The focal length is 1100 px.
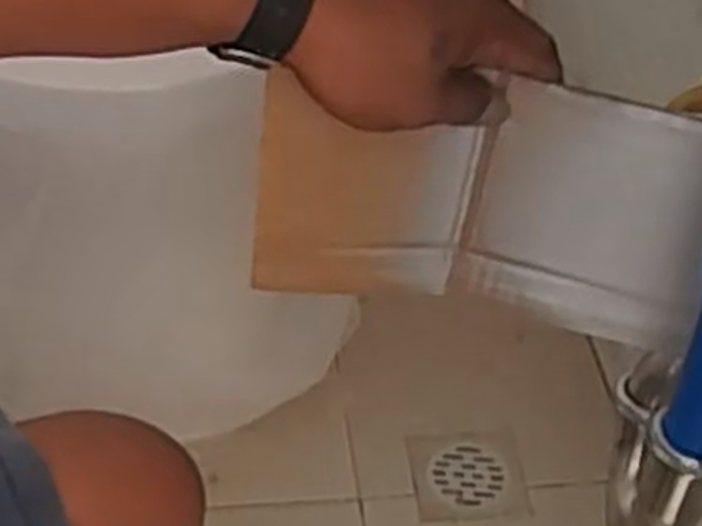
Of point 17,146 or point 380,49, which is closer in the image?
point 380,49

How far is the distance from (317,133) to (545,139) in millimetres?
104

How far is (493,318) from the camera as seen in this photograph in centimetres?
115.7

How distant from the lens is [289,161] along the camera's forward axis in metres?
0.513

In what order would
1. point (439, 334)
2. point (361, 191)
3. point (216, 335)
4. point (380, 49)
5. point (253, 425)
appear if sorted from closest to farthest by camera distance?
point (380, 49)
point (361, 191)
point (216, 335)
point (253, 425)
point (439, 334)

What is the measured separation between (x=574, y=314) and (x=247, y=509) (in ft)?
1.595

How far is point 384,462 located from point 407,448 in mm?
27

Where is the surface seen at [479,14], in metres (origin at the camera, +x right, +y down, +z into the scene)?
(0.053, -0.101, 0.452)

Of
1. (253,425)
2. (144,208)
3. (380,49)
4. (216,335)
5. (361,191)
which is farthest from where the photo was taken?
(253,425)

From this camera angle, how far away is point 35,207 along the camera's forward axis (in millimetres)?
803

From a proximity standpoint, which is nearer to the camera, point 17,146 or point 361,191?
point 361,191

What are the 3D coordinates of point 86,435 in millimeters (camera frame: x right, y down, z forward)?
(-144, 94, 596)

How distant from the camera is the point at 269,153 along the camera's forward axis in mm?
513

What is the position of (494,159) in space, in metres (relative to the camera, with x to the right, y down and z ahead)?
(0.067, -0.048, 0.515)

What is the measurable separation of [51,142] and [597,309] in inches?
15.20

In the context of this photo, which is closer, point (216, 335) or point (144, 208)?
point (144, 208)

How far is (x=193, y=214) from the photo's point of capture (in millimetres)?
796

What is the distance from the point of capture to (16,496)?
1.719ft

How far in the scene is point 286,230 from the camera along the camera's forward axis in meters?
0.535

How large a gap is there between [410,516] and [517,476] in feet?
0.359

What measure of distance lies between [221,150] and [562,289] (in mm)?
283

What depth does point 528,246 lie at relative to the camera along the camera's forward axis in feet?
1.771

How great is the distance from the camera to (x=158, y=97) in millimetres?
700
